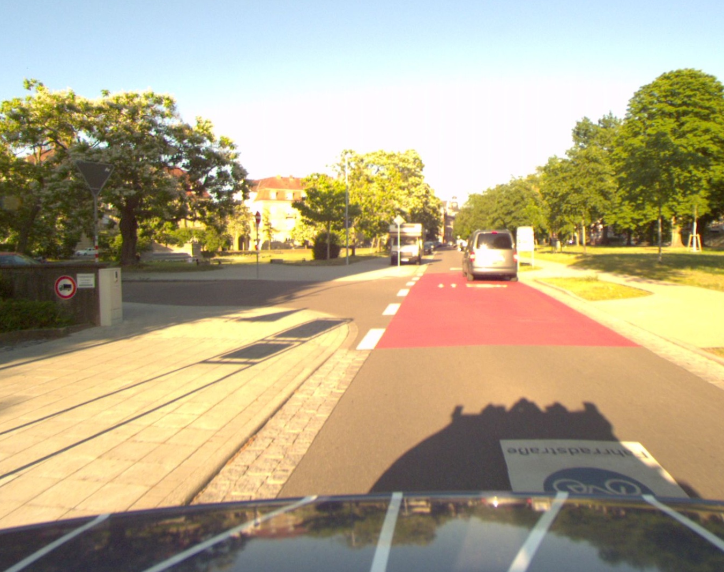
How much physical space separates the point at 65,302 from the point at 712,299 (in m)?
13.8

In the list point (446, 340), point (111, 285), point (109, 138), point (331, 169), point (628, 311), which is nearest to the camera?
point (446, 340)

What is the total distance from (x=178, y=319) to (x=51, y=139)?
1093 inches

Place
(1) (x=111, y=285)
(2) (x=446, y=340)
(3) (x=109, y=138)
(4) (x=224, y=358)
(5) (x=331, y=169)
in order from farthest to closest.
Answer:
(5) (x=331, y=169), (3) (x=109, y=138), (1) (x=111, y=285), (2) (x=446, y=340), (4) (x=224, y=358)

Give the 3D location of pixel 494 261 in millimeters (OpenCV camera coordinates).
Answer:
(4388, -832, 15780)

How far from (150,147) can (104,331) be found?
18144 mm

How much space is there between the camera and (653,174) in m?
18.6

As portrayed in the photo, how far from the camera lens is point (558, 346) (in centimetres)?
727

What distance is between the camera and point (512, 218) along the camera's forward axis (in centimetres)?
5775

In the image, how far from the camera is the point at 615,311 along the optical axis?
34.1ft

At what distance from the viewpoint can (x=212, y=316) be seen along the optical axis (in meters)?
11.2

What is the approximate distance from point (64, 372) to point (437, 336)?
5321 mm

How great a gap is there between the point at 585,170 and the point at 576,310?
2441 cm

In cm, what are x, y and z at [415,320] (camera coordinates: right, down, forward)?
(112, 69, 992)

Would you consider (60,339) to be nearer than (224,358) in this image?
No

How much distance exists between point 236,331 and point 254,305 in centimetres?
417

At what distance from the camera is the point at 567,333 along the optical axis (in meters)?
8.21

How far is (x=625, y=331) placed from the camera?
843 cm

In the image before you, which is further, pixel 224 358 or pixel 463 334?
pixel 463 334

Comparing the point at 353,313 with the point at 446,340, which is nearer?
the point at 446,340

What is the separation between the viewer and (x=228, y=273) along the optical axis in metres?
25.0

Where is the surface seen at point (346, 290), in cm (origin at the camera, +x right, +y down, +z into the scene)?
(-44, 12, 1583)

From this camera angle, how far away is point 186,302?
47.3 ft
